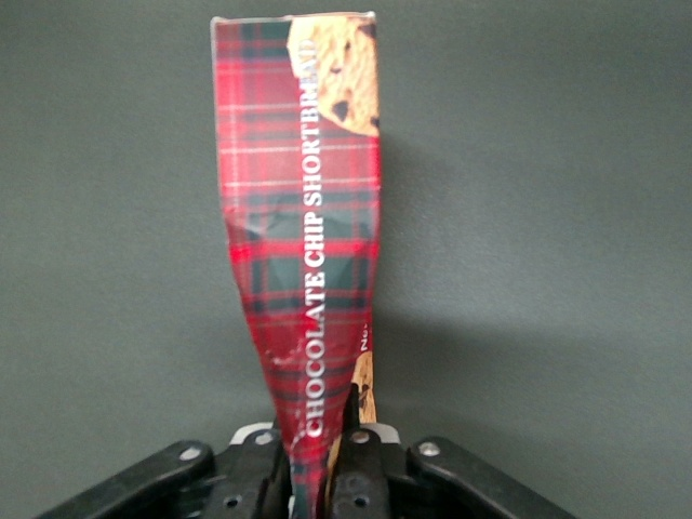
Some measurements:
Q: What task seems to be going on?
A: Gripping a shortbread package
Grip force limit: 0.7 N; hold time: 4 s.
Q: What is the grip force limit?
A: 0.7 N
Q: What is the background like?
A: The background is a plain, dark grey-green surface.
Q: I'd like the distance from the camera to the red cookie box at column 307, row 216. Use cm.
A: The red cookie box at column 307, row 216 has a depth from the camera of 8.7 cm.
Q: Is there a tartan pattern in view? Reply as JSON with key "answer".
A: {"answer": "yes"}
